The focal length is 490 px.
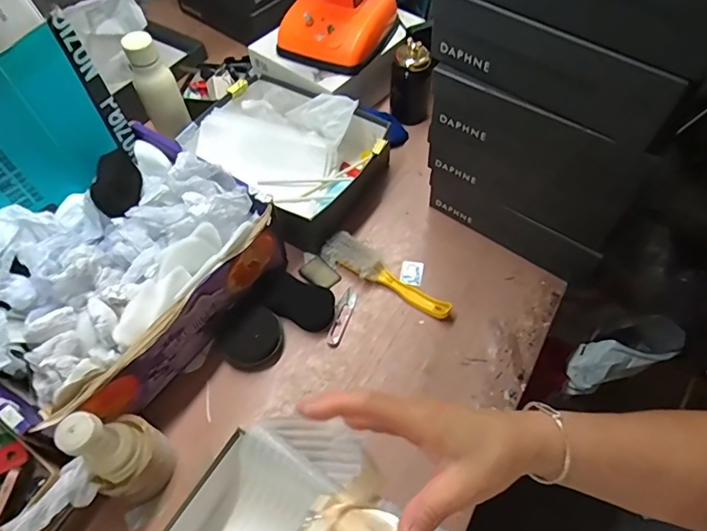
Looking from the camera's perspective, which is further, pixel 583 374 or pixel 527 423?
pixel 583 374

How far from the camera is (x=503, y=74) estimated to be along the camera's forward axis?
1.914ft

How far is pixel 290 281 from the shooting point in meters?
0.778

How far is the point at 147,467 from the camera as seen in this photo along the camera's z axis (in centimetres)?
59.1

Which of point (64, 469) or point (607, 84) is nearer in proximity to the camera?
point (607, 84)

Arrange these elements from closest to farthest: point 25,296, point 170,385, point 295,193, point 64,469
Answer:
point 64,469 → point 25,296 → point 170,385 → point 295,193

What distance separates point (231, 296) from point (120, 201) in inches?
7.71

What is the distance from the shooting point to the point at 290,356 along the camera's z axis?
0.739 metres

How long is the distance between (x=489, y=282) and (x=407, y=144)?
0.321 metres

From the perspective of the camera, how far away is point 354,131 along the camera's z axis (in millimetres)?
903

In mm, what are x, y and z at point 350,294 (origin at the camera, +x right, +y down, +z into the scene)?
(-4, 46, 784)

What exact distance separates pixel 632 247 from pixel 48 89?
1.199 metres

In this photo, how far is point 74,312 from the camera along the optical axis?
2.094 feet

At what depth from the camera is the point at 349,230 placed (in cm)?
83.2

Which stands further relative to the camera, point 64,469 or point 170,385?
point 170,385

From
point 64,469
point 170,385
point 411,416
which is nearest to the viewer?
point 411,416

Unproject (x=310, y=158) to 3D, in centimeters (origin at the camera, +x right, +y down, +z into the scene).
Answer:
(-7.6, -19.2, 88.5)

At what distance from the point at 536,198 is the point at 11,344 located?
2.392 feet

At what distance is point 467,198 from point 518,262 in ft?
0.434

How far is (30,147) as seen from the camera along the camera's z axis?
665 millimetres

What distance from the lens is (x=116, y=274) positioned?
67.0 centimetres

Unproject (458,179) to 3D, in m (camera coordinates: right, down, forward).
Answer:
(0.165, -0.135, 0.762)

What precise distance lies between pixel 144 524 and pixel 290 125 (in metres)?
0.646
